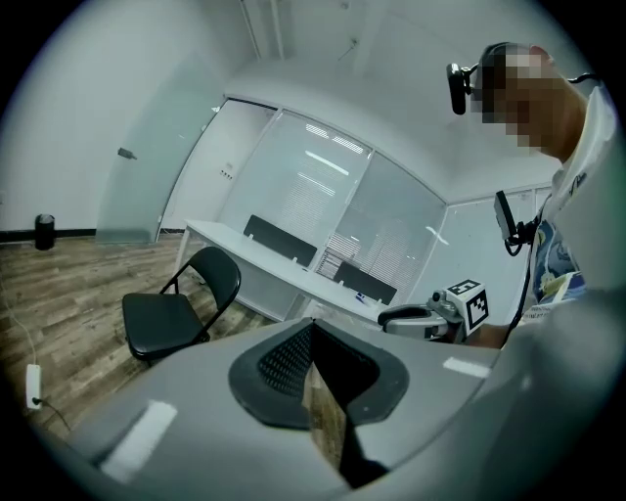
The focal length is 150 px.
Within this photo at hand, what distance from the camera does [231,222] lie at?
1523 mm

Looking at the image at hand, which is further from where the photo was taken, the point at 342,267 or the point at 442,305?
the point at 342,267

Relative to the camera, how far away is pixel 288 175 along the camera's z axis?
151.3cm

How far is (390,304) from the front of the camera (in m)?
1.645

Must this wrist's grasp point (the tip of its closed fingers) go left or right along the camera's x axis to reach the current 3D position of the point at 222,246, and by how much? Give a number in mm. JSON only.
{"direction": "left", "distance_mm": 636}

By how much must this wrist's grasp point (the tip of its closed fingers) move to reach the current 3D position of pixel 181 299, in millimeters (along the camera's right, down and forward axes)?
(-794, 261, 590)

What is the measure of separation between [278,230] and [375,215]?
1.078m

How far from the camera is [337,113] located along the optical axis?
1.453 meters

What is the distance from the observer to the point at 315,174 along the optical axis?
4.982ft

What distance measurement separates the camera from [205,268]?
701mm

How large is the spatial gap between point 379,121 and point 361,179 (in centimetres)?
92.2

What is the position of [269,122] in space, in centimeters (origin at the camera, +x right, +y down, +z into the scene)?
(-50.9, -153.2, 145.0)

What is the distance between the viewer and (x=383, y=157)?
1.519 m

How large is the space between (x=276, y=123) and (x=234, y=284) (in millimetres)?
1888

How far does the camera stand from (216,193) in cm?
277.2

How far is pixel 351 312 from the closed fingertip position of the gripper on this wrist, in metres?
1.042

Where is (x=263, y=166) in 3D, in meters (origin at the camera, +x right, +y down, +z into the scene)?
(-0.535, -0.915, 1.499)

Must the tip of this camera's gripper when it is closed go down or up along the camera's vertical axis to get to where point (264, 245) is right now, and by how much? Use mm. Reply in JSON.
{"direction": "up", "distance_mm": 86}

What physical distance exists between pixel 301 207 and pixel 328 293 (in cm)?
91.4

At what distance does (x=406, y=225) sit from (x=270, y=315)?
1.947 metres

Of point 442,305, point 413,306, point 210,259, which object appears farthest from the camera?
point 210,259

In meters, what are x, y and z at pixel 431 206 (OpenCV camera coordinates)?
(1.574, -0.540, 1.584)

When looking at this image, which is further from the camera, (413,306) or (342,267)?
(342,267)

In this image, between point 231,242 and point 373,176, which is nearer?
point 231,242

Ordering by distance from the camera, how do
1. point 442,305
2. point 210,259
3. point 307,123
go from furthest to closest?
point 307,123 → point 210,259 → point 442,305

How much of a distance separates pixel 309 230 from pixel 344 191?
581 mm

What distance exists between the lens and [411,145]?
150.0cm
